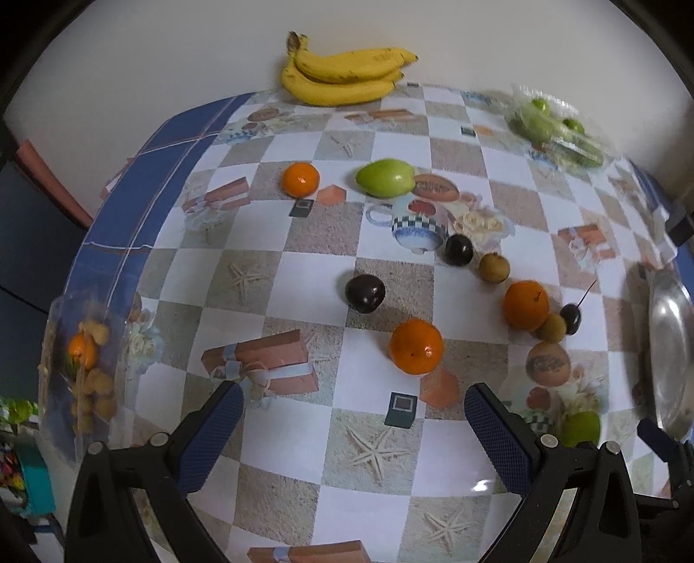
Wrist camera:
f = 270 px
Sliding a ruler held flat across the picture from its bottom edge upward, which of the dark plum or the green apple does the ruler reach first?
Answer:
The dark plum.
For a loop over y counting down from height-1 in top-left-origin pixel coordinates, which is reached first, the green apple or the tangerine at [416, 345]?
Answer:
The tangerine.
